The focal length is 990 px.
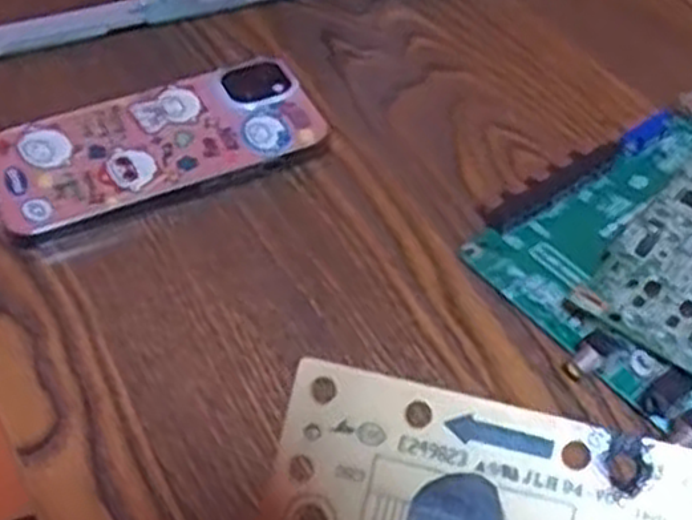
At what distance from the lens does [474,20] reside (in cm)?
51.7

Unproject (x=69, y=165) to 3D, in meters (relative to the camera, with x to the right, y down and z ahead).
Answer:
(-0.120, -0.041, 0.436)

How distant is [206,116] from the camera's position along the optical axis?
17.73 inches

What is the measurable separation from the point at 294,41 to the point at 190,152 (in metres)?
0.104

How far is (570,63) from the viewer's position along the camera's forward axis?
49.1cm

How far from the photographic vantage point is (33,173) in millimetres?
434

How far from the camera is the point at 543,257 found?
1.304ft

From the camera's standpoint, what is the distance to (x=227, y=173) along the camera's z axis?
43.4cm

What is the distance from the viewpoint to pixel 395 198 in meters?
0.427

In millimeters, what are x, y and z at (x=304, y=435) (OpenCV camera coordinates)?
(-6, 27, 154)

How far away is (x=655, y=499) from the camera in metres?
0.145

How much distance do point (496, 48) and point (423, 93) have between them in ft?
0.189

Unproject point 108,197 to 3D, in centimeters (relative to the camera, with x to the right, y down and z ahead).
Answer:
(-10.1, -2.7, 42.4)

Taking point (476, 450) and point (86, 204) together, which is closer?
point (476, 450)

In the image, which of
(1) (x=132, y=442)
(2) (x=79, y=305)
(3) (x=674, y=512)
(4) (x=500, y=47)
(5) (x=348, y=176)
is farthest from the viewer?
(4) (x=500, y=47)

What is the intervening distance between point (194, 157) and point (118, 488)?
0.156 m

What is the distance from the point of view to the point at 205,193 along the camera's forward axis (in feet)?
1.412

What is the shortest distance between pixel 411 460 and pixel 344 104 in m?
0.333

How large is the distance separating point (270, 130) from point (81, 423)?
0.156 metres

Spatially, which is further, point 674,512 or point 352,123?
point 352,123

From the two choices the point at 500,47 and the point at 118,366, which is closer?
the point at 118,366

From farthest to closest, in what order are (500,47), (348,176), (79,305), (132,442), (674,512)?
(500,47), (348,176), (79,305), (132,442), (674,512)

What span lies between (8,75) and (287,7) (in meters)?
0.150
